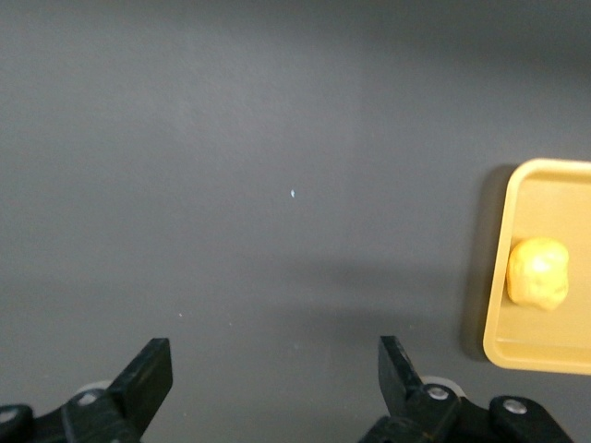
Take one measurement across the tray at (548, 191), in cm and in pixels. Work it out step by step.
Real span: about 26.9 cm
Opposite edges: (537, 159), (537, 369)
Span in pixels = 369 - 159 = 210 px
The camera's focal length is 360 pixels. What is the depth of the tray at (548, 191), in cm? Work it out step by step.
Distance from the camera = focal length * real span / span in pixels = 360 * 26.9 / 210 = 46.1 cm
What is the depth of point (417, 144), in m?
0.445
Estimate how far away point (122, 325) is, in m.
0.478
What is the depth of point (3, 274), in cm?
46.8
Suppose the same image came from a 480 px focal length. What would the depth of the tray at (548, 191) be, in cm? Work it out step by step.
Distance from the camera = focal length * real span / span in pixels = 480 * 26.9 / 210 = 61.5 cm
